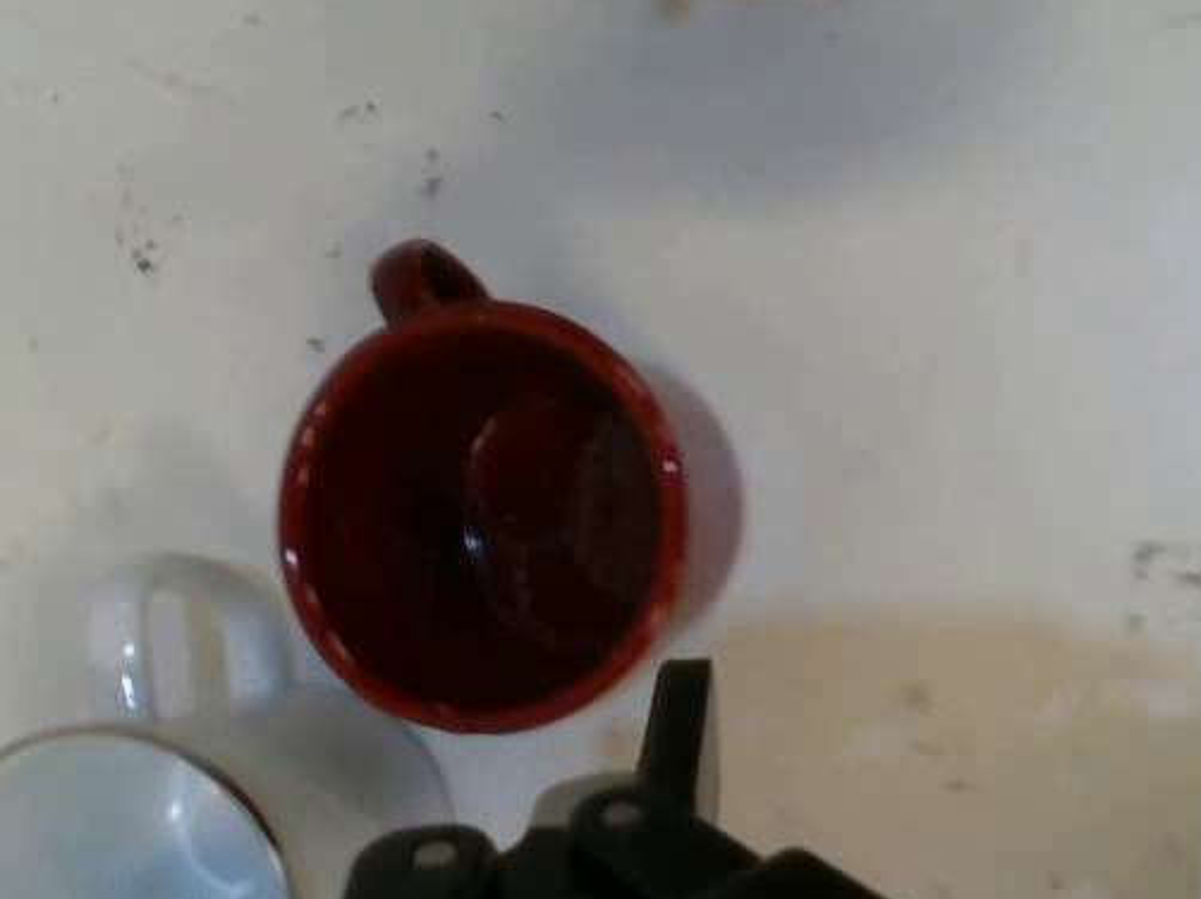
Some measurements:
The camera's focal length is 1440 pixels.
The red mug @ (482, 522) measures 9.8 centimetres across.
